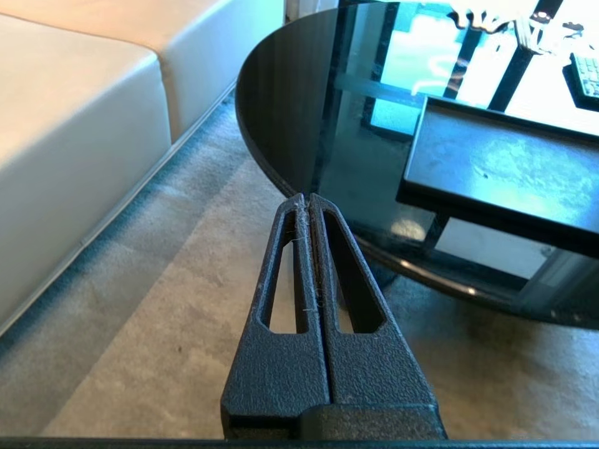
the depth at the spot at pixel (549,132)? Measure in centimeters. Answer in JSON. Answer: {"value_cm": 70.1}
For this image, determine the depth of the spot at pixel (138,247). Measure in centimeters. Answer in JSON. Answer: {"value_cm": 104.4}
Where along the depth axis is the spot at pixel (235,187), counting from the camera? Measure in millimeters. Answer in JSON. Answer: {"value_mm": 1229}
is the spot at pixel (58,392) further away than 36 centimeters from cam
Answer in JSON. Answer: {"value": true}
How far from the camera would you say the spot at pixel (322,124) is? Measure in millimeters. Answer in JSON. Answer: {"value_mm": 685}
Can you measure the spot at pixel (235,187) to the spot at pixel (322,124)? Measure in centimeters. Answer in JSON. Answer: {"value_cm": 59.3}
